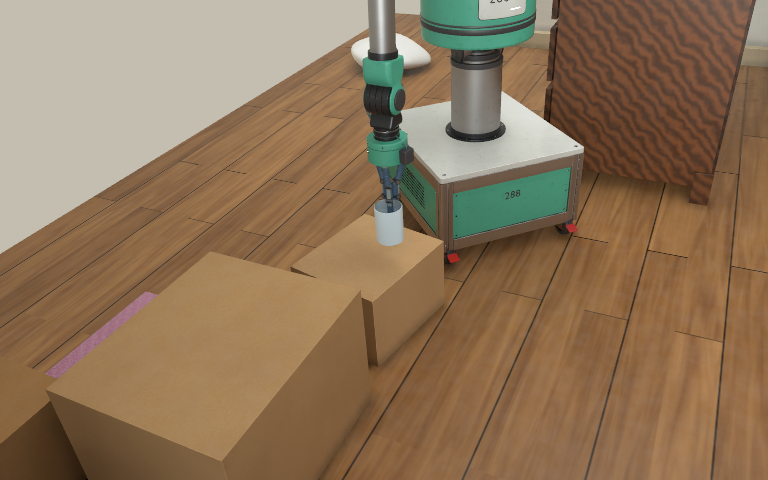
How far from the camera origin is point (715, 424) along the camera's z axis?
151.6cm

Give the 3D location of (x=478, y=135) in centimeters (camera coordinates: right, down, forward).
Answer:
(30.1, -33.3, 210.4)

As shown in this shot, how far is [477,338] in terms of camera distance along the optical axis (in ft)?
5.924

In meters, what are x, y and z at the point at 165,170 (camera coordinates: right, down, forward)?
(-0.923, -0.294, 2.793)

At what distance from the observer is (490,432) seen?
1535 millimetres

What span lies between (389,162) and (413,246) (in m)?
0.307

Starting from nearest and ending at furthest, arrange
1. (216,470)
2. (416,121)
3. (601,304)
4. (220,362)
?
(216,470), (220,362), (601,304), (416,121)

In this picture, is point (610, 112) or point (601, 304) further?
point (610, 112)

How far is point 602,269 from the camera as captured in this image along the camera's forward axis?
203.3 centimetres

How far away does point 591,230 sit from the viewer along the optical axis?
2217 mm

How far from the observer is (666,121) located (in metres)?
2.224

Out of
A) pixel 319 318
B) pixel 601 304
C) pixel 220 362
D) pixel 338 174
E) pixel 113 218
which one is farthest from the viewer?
pixel 338 174

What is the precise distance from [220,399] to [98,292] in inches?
42.27

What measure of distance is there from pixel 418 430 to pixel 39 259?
59.15 inches

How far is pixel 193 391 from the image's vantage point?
1.230 meters

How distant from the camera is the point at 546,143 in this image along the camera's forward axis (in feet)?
6.773

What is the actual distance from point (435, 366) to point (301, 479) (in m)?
0.493

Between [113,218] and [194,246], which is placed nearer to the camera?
[194,246]

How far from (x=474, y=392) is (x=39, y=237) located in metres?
1.697

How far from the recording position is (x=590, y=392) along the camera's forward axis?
161.9 cm

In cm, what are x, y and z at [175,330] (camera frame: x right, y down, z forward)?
(-43.5, 18.9, 138.1)

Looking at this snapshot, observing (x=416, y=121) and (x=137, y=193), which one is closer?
(x=416, y=121)

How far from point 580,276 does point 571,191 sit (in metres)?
0.279
